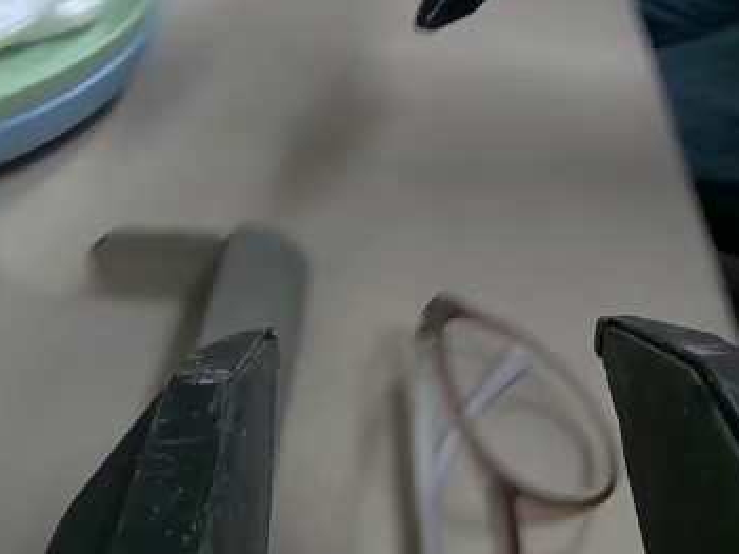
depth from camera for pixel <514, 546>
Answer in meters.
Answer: Roughly 0.174 m
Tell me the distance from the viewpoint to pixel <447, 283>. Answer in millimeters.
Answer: Roughly 225 mm
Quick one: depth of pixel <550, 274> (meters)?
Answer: Roughly 0.229 m
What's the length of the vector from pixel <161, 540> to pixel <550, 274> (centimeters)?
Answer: Roughly 17.9 cm
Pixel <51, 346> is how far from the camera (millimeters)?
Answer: Roughly 201 mm
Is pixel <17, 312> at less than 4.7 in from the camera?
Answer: No
